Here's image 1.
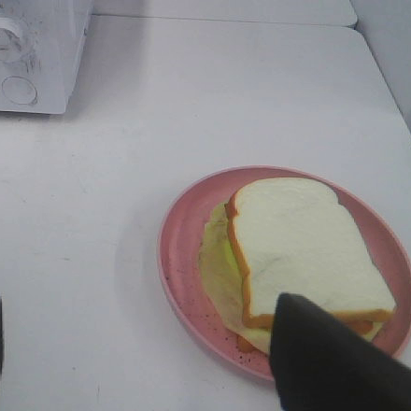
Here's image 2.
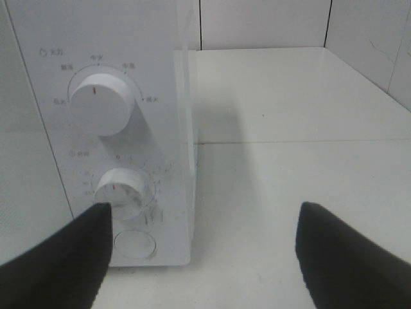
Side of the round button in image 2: left.
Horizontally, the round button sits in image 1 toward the left.
